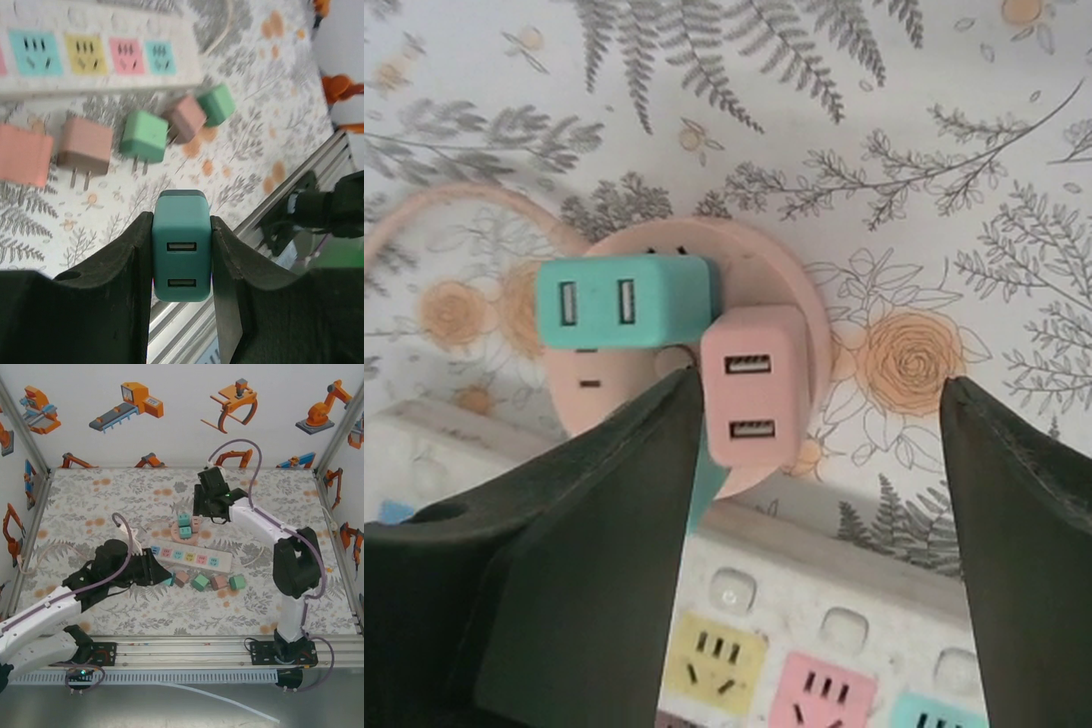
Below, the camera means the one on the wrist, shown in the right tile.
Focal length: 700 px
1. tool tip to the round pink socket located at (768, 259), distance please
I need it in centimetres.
About 9.2 cm
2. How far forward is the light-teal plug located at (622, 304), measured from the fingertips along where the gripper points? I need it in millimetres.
About 41 mm
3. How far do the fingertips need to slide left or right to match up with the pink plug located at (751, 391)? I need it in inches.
Left 0.8 in
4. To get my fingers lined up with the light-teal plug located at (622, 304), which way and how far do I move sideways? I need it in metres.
Left 0.055 m
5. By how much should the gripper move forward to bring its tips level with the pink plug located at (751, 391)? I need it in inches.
About 0.8 in
